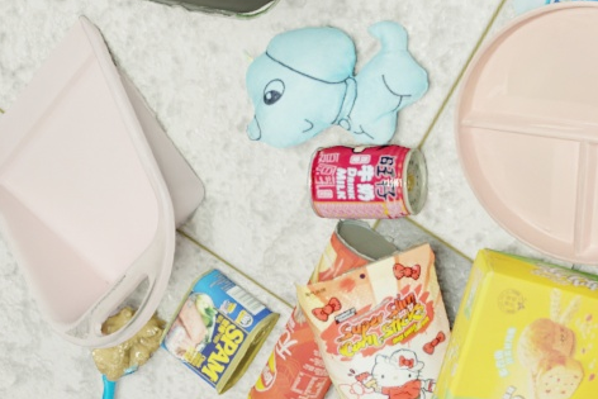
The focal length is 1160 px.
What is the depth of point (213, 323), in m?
1.139
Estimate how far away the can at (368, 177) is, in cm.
104.6
